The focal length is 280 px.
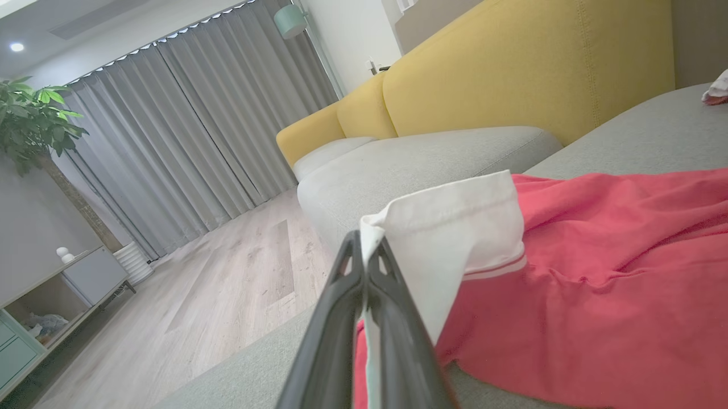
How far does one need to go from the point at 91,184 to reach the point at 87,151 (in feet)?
1.202

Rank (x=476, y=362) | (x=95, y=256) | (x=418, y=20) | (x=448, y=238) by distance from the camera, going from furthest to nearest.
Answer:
(x=95, y=256)
(x=418, y=20)
(x=476, y=362)
(x=448, y=238)

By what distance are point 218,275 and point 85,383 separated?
80.1cm

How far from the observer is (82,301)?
1834mm

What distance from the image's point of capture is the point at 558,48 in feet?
1.954

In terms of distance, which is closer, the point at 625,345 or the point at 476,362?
the point at 625,345

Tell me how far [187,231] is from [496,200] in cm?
389.9

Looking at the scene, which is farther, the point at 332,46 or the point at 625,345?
the point at 332,46

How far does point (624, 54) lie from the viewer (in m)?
0.561

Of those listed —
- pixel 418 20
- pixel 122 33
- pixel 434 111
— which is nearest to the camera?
pixel 434 111

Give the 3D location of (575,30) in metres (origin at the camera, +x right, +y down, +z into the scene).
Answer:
(0.445, -0.392, 0.557)

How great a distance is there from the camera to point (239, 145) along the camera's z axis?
3.311 meters

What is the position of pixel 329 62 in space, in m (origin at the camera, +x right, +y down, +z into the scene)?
(-0.388, -1.733, 3.081)

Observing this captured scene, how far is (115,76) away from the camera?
9.243 feet

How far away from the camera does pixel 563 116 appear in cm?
65.8

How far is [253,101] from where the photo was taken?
3246 mm

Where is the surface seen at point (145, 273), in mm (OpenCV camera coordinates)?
(-2145, 562, 2668)

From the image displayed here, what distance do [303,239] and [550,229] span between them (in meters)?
1.571

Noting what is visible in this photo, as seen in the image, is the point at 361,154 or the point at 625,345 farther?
the point at 361,154

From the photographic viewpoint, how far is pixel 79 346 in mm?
1753

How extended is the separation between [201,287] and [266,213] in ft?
3.996

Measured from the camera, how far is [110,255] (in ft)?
7.354

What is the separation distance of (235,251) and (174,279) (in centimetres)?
56.9
